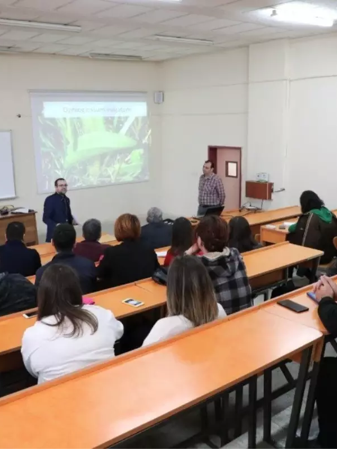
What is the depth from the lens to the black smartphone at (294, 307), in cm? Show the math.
Edge pixels: (280, 300), (306, 311)
Real size across the line of sight: about 15.7 cm
Size in the image = sqrt((306 - 280)^2 + (311 - 300)^2) = 28 px
Focal length: about 440 px
Distance from the camera = focal length * real size / size in the image = 440 * 15.7 / 28 = 246.7 cm
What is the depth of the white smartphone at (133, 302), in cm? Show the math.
Edge pixels: (123, 299), (142, 305)
Real size across the line of sight: about 12.6 cm
Size in the image = sqrt((142 - 123)^2 + (305 - 299)^2) = 20 px
Distance from the camera = focal length * real size / size in the image = 440 * 12.6 / 20 = 277.2 cm
